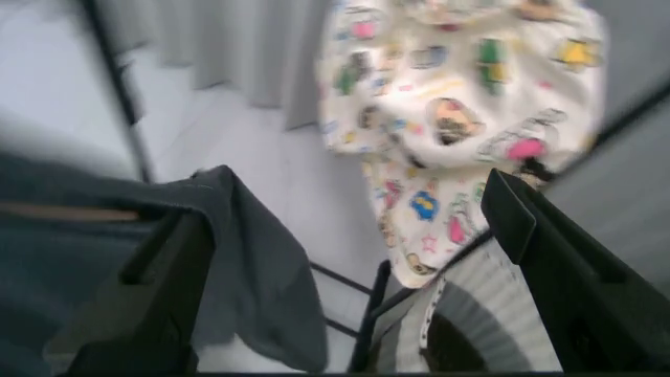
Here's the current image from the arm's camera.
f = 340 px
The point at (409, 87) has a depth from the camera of 0.3 metres.
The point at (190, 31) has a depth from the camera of 1.2 metres.
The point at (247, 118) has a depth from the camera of 1.4 metres.
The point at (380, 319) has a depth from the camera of 1.0 metres.
